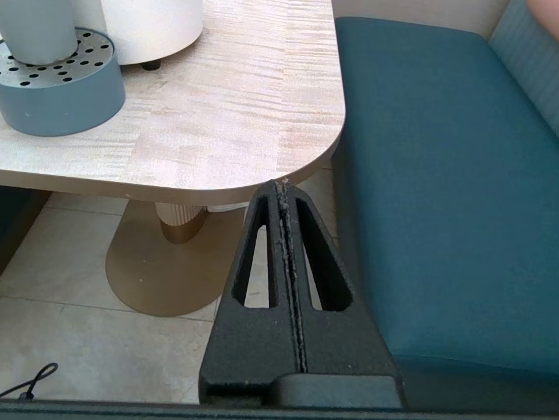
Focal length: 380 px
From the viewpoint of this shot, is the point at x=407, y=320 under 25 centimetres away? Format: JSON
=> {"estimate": false}
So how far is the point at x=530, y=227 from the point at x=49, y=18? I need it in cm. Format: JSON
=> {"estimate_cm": 83.7}
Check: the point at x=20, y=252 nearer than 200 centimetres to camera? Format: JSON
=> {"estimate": true}
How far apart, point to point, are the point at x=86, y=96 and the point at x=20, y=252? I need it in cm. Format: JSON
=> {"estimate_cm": 98.2}
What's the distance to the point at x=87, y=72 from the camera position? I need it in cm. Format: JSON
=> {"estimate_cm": 32.2}
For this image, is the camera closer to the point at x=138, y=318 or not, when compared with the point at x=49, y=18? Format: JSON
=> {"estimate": false}
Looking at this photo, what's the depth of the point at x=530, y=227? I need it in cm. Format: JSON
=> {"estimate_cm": 76.1}
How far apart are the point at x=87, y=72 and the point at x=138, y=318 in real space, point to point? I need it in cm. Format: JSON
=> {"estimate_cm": 81.3}
